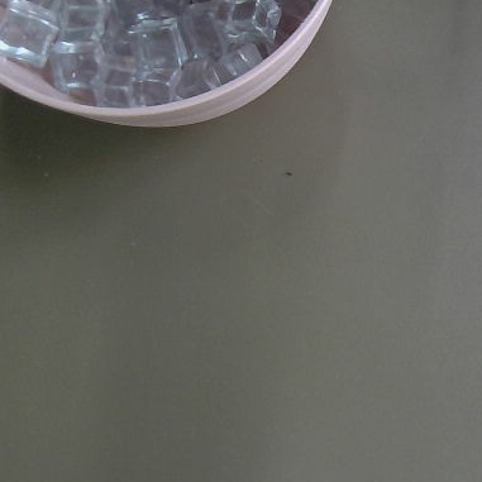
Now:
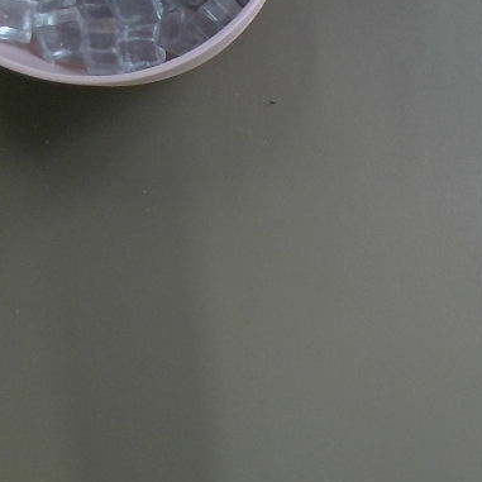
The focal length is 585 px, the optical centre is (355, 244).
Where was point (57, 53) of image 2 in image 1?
[71, 84]
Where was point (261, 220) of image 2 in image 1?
[251, 298]
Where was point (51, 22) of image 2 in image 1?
[72, 51]
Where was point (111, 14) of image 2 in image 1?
[132, 53]
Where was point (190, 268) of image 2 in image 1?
[162, 337]
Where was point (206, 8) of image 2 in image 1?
[229, 59]
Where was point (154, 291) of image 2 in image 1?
[118, 356]
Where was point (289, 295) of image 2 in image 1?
[264, 388]
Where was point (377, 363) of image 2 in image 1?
out of view
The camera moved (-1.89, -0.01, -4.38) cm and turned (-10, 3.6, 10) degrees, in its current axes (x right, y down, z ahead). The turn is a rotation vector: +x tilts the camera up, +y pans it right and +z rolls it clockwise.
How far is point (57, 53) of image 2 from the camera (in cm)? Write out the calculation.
In image 1: (71, 84)
Lens distortion: small
Corrected for the turn = (71, 84) rotated by (10, -3.6, -10) degrees = (-30, 22)
Shift in x = -30 − 57 = -87 px
Pixels from centre = -30 − 355 = -385 px
Depth = (focal length × move right − pixels from centre × move ahead) / shift = (585 × (-1.89) − (-385) × (-4.38)) / (-87) = (-1105.65 − 1686.3) / (-87) = -2791.95 / (-87) = 32.1 cm
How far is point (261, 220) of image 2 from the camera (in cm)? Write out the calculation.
In image 1: (251, 298)
Lens distortion: small
Corrected for the turn = (251, 298) rotated by (10, -3.6, -10) degrees = (215, 217)
Shift in x = 215 − 261 = -46 px
Pixels from centre = 215 − 355 = -140 px
Depth = (focal length × move right − pixels from centre × move ahead) / shift = (585 × (-1.89) − (-140) × (-4.38)) / (-46) = (-1105.65 − 613.2) / (-46) = -1718.85 / (-46) = 37.4 cm
